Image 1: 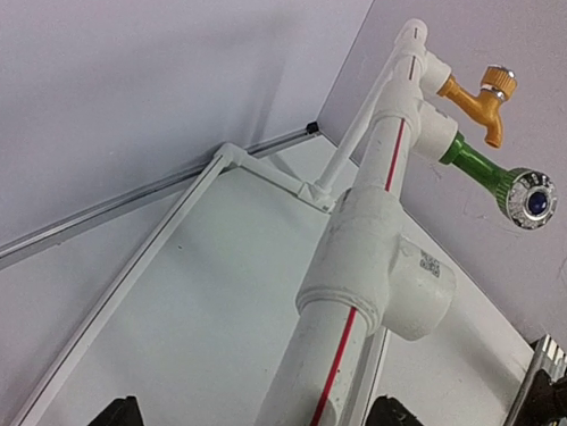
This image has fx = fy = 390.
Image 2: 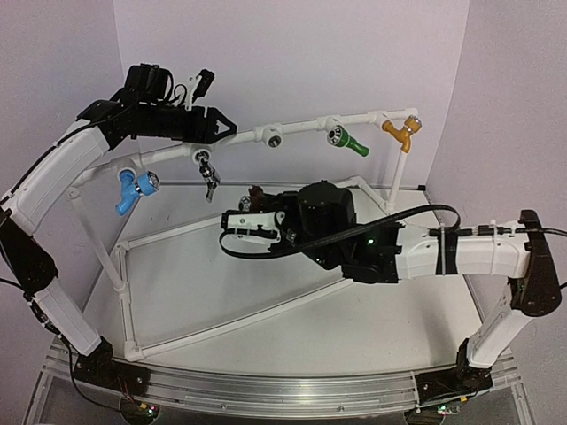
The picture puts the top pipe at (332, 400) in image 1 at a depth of 11 centimeters.
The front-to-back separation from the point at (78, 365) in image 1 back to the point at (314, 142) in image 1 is 48 centimeters.
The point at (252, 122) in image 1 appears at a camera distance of 77 centimeters.
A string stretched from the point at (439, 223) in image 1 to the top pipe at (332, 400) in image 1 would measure 79 centimeters.
